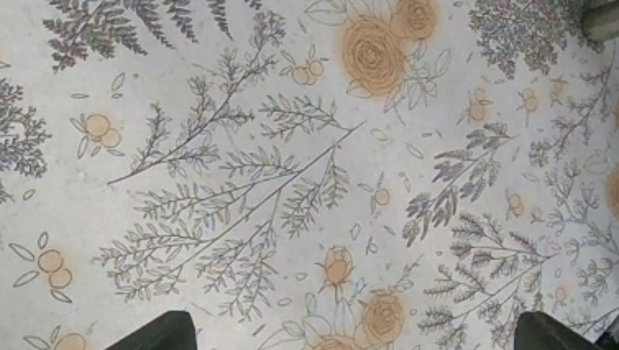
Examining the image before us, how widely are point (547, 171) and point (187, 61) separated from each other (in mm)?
241

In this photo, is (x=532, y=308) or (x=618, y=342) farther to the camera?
(x=618, y=342)

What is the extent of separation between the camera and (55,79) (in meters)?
0.308

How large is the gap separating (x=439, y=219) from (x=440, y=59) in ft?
0.306

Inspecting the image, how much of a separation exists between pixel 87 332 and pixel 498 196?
246 millimetres

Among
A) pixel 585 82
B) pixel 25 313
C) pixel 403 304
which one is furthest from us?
pixel 585 82

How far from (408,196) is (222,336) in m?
0.129

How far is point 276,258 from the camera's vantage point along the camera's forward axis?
0.345 meters

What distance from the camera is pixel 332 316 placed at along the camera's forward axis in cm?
35.6

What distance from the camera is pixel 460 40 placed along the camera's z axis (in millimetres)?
422

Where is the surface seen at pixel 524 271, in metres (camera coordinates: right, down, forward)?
(0.134, 0.060, 0.425)

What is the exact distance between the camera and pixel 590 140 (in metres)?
0.470

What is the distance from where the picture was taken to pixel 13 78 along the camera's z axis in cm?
30.0

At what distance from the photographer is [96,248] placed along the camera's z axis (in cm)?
30.6

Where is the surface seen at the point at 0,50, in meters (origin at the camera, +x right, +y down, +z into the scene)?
(-0.124, -0.050, 0.299)

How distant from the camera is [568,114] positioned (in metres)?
0.461

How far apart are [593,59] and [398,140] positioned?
18.4 cm

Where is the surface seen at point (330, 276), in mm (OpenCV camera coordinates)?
(12, 52, 359)

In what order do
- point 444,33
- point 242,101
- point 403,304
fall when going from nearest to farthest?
point 242,101 → point 403,304 → point 444,33

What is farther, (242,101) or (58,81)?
(242,101)

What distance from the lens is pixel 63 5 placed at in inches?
12.36

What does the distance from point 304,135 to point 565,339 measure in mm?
254

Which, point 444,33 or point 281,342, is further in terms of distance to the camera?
point 444,33
